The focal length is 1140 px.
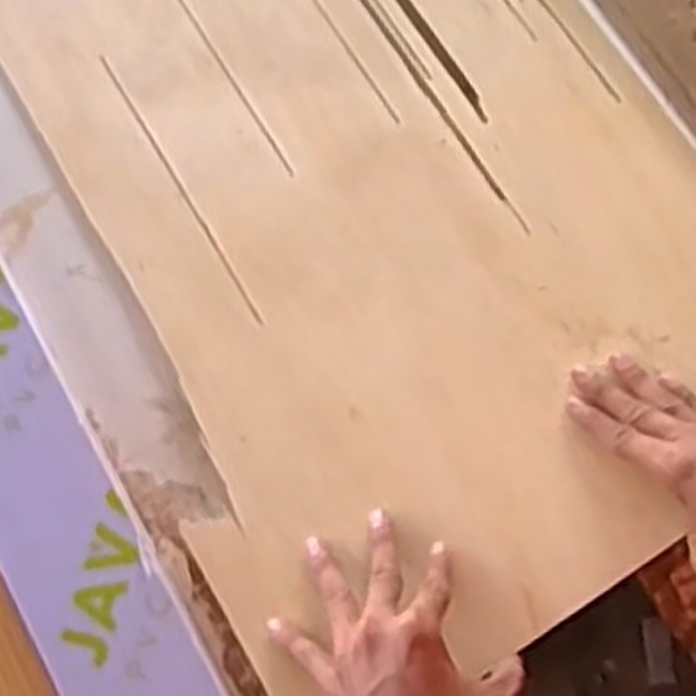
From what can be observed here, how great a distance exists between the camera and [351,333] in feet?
2.458

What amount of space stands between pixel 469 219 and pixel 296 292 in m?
0.123

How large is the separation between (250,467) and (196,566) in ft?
0.223

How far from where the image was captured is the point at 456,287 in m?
0.739

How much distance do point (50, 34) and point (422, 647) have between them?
19.73 inches

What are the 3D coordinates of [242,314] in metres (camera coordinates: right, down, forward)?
(-0.067, -0.023, 0.761)

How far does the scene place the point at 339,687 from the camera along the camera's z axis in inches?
25.00

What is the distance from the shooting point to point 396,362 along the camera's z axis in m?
0.738

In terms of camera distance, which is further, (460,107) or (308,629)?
(460,107)

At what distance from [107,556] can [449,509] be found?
20.8 centimetres

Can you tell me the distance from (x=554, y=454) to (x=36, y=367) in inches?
13.10

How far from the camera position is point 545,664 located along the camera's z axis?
147.5 centimetres

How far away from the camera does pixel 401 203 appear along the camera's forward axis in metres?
0.760

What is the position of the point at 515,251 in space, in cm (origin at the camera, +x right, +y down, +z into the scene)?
(10.9, -6.3, 73.5)

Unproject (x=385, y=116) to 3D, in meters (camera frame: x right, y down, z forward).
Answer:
(0.026, -0.159, 0.775)

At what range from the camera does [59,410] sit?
75.2 centimetres

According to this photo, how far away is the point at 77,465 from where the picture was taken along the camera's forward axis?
2.431 ft

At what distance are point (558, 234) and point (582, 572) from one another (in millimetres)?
214

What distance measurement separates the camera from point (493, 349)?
2.376 feet
